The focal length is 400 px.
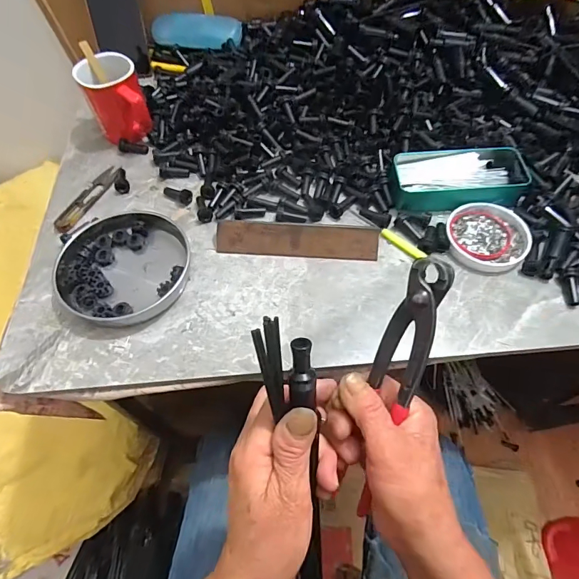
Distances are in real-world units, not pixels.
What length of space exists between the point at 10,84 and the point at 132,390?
1.241 meters

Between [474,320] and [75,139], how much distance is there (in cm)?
60.1

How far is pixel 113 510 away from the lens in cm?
78.3

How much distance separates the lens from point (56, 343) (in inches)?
16.18

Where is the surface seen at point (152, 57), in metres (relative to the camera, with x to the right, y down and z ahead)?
(-0.228, -0.388, 0.665)

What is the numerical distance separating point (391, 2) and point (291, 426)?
0.681 metres

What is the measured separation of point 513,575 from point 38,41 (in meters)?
1.910

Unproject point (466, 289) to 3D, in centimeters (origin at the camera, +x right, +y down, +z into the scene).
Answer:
(19.2, 0.0, 43.2)

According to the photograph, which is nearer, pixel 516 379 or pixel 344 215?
pixel 344 215

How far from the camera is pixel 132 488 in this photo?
0.812 meters

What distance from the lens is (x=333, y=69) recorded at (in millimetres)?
585

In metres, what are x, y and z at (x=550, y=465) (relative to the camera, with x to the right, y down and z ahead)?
(0.710, 0.481, 1.084)

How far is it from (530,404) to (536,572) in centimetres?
37.8

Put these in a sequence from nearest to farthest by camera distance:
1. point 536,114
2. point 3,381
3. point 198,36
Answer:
point 3,381, point 536,114, point 198,36

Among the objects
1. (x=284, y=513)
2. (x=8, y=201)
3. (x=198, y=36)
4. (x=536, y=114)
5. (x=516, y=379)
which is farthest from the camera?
(x=516, y=379)

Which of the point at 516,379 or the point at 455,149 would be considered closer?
the point at 455,149

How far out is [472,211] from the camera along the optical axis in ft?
1.565

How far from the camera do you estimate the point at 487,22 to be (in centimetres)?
63.1

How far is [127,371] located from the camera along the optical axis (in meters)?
0.389

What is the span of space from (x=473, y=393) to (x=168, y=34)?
3.622 feet

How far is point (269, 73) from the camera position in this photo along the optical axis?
589 mm

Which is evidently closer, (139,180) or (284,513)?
(284,513)

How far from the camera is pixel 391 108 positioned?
560mm
